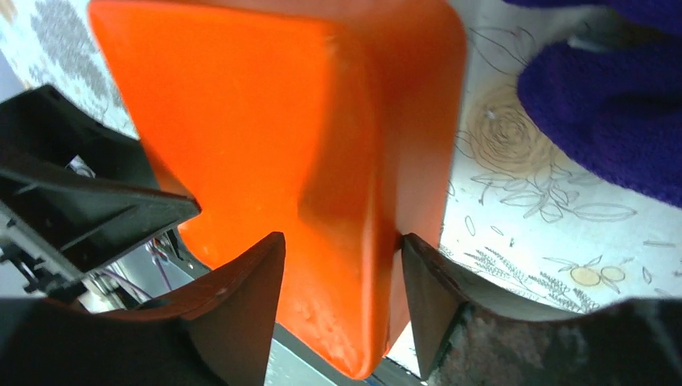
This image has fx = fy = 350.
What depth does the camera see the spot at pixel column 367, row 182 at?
11.5 cm.
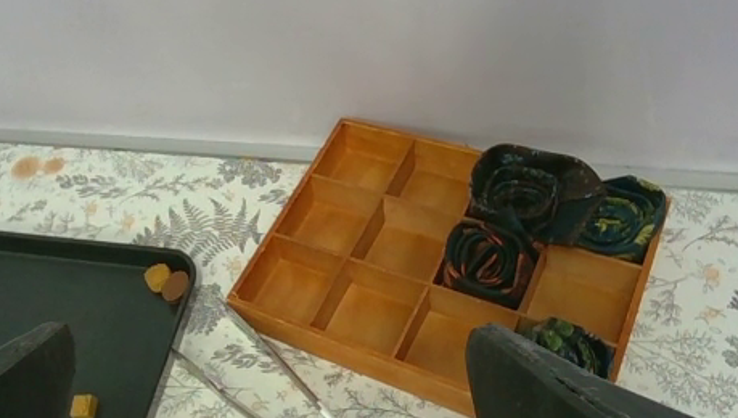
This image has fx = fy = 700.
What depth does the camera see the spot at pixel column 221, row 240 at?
76.3 cm.
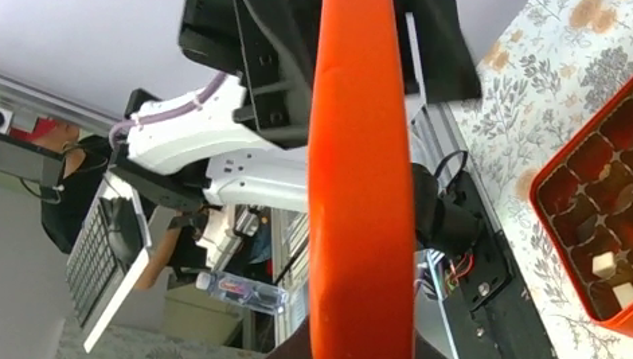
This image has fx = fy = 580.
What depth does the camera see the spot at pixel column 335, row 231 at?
6.6 cm.
